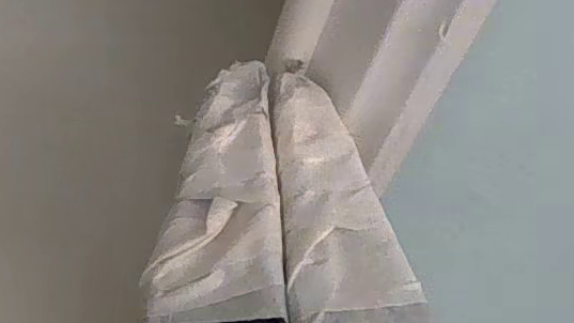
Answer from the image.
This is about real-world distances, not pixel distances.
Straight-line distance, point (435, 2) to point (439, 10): 0.2 cm.
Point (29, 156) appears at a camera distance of 45.9 cm.
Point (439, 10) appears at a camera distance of 14.7 cm.
